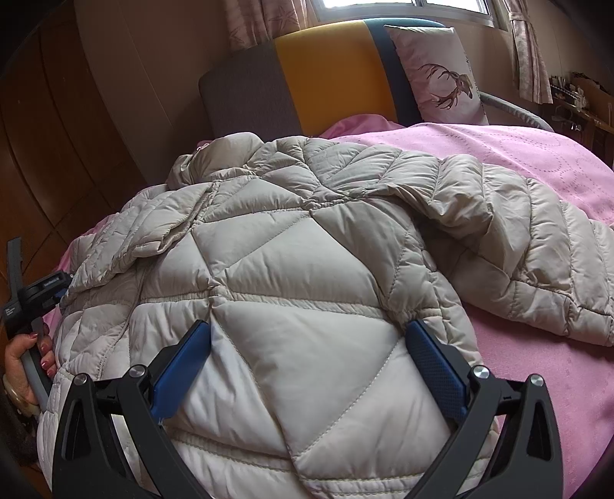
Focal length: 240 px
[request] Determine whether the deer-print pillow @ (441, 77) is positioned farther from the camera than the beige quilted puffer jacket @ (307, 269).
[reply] yes
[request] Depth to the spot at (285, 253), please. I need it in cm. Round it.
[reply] approx. 13 centimeters
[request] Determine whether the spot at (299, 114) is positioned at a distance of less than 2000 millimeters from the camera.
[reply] yes
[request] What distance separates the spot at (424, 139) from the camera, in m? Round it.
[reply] approx. 0.27 meters
